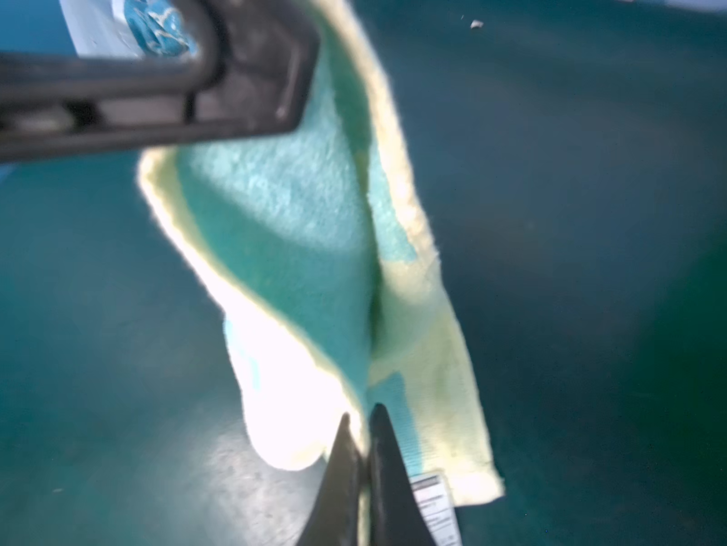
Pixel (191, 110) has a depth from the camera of 5.4 cm.
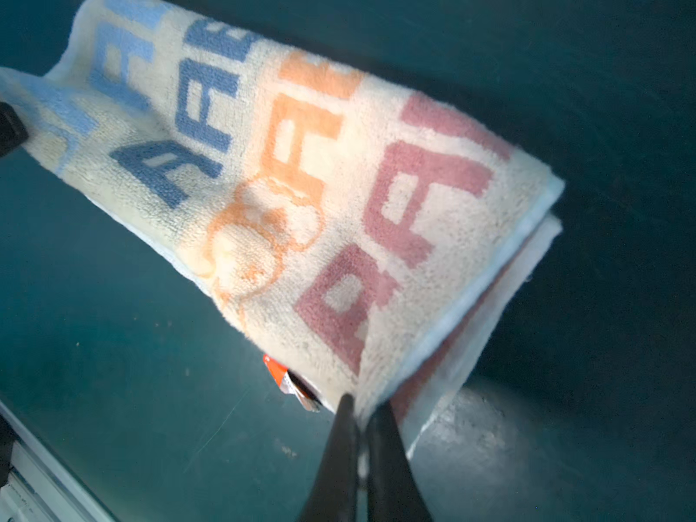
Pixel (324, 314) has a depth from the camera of 11.2 cm.
